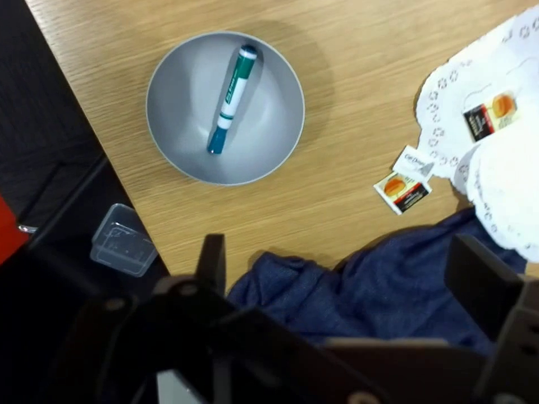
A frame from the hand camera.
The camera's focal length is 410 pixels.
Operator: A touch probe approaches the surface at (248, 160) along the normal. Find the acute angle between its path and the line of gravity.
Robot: 67 deg
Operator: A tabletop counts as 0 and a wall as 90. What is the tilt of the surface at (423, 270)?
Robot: 24 deg
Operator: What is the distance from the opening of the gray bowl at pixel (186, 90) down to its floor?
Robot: 2.4 in
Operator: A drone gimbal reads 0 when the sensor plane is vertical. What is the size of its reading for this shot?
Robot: 61 deg
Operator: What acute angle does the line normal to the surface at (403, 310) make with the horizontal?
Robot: 38 deg
